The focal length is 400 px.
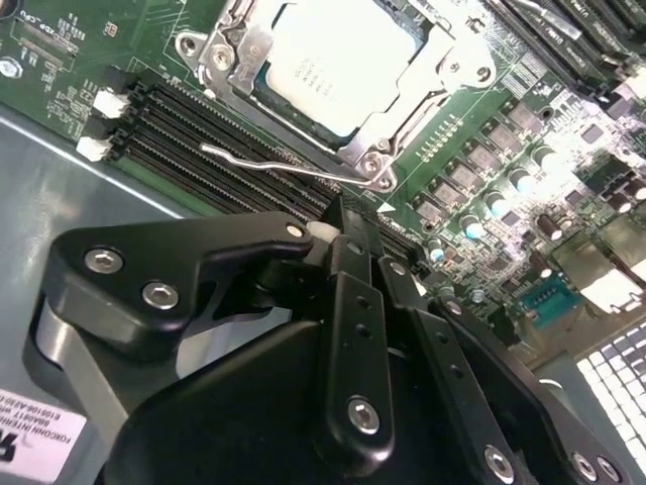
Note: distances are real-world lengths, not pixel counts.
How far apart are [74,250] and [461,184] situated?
144 mm

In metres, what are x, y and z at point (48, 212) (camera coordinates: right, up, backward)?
(-0.120, 0.012, -0.174)

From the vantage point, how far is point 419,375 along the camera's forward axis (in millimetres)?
87

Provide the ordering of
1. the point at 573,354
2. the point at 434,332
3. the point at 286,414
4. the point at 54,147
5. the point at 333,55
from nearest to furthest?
1. the point at 286,414
2. the point at 434,332
3. the point at 333,55
4. the point at 54,147
5. the point at 573,354

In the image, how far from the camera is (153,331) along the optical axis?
0.223 ft

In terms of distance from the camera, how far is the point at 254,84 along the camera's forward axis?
0.486ft

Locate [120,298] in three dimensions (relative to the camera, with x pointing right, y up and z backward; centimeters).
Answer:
(-3.5, -1.0, -6.8)

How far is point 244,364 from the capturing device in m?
0.073

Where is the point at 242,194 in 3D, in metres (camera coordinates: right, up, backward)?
(-0.035, 0.020, -0.179)

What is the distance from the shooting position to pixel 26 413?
9.7cm

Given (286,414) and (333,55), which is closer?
(286,414)

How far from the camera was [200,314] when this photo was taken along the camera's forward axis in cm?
9.5

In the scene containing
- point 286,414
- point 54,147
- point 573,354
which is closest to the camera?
point 286,414

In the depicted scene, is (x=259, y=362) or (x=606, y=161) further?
(x=606, y=161)

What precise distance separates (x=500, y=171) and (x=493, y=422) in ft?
0.408

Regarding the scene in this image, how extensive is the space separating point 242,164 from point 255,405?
0.403 feet

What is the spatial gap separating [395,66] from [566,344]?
155 mm

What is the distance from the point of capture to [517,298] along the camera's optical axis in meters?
0.214

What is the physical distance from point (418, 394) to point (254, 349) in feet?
0.117

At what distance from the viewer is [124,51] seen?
0.148 metres

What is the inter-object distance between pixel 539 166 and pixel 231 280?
0.135m

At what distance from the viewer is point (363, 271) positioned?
11.5 centimetres

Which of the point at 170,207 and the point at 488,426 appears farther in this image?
the point at 170,207
